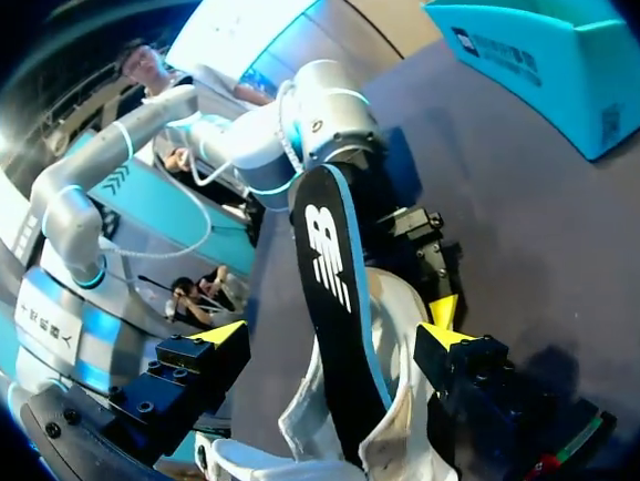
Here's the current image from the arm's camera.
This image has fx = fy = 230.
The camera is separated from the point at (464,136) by 24.4 centimetres.
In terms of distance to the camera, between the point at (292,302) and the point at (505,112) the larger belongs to the point at (292,302).
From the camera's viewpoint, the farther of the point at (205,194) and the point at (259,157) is the point at (205,194).
